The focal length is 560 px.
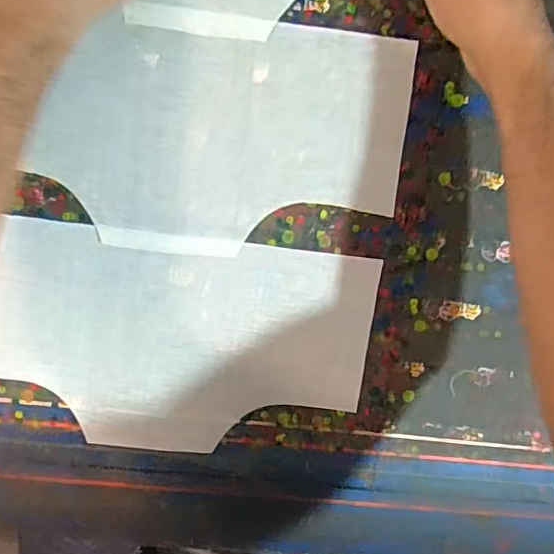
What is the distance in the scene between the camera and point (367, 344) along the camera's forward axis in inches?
17.20

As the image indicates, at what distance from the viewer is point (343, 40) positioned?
0.43m

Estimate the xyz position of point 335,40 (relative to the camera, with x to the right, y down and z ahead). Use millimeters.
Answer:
(41, -166, 428)

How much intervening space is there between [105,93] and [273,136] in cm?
12.1

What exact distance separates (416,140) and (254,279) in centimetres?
15.8

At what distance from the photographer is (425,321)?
1.455 feet

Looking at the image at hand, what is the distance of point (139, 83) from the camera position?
411mm

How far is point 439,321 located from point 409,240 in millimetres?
68

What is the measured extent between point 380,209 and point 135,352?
0.702 feet

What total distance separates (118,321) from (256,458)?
0.15 metres

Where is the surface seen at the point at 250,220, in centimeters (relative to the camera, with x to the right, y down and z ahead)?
(-2.0, -4.0, 42.3)

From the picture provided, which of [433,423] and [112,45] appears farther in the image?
[433,423]

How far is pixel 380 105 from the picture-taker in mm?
432

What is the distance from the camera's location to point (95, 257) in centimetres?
40.9

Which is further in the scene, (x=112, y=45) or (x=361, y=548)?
(x=361, y=548)

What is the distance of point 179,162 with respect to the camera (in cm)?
41.7

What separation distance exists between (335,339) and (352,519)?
0.507 ft

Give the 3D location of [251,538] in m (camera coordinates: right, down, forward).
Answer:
(-0.021, 0.217, 0.440)

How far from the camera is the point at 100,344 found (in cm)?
41.3

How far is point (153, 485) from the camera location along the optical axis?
426 millimetres
